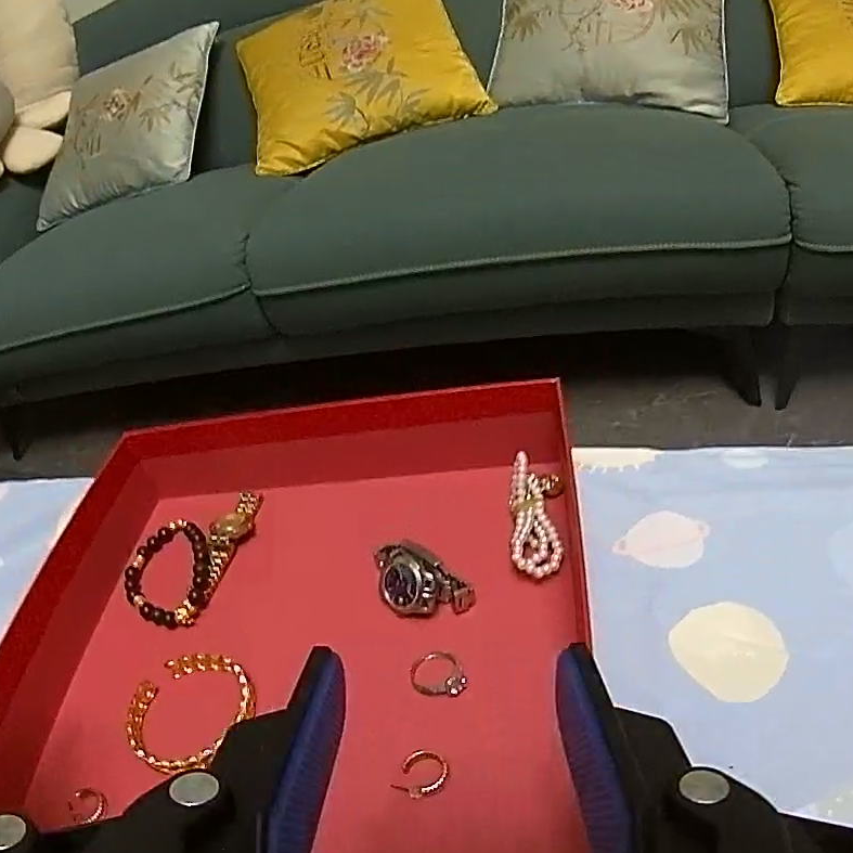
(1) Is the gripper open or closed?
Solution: It is open.
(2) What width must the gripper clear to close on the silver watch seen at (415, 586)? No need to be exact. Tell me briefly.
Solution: Something like 3 centimetres.
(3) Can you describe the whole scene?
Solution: A gripper is held over a shallow red tray containing jewelry and watches, including a string of pearl-like beads and some gold-colored pieces. The tray rests on a light blue cloth with a planet pattern. Behind it is a dark green sofa with yellow and silvery-grey embroidered cushions.
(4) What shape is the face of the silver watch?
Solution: The face of the silver watch is round.
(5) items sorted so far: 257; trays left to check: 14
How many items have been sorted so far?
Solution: 257 items
